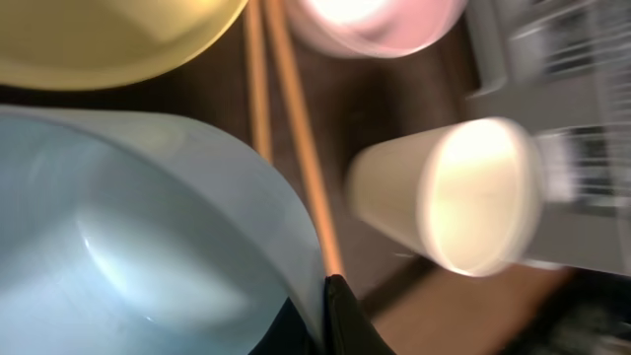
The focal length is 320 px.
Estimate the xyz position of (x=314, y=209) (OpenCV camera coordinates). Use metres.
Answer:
(-0.002, 0.020, 0.208)

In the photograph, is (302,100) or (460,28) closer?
(302,100)

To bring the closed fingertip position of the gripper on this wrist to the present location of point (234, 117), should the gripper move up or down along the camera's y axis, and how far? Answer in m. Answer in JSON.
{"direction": "up", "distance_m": 0.068}

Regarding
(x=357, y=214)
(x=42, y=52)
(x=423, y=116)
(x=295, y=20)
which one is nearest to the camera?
(x=42, y=52)

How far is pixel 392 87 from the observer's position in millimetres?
231

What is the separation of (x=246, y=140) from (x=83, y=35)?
3.62 inches

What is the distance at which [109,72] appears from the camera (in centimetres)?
15.4

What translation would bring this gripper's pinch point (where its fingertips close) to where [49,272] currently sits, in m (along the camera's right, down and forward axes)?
(-0.087, -0.003, 0.009)

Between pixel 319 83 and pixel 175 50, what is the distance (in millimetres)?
86

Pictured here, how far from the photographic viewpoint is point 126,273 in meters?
0.116

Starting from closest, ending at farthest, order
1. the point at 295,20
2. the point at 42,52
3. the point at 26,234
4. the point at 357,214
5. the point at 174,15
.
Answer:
the point at 26,234 → the point at 42,52 → the point at 174,15 → the point at 295,20 → the point at 357,214

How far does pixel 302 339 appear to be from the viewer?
6.3cm

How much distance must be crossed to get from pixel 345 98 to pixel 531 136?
0.448ft

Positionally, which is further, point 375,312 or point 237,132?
point 375,312

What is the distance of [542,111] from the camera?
214mm

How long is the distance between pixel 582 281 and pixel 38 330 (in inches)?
17.23

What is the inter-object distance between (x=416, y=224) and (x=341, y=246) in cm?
8.0

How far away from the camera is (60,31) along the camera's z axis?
5.82 inches

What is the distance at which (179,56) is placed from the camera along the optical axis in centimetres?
16.0

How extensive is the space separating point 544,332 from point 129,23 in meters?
0.425

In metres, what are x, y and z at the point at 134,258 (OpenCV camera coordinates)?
(-0.066, 0.029, 0.115)

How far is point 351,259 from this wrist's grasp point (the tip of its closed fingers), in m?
0.133

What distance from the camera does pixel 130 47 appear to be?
160 millimetres

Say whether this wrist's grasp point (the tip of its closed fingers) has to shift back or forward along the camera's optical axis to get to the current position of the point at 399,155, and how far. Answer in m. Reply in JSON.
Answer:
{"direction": "forward", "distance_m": 0.078}

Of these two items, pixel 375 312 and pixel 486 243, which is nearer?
pixel 486 243

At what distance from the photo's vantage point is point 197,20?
0.169 metres

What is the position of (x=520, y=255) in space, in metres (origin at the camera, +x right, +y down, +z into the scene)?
(0.177, 0.068, 0.278)
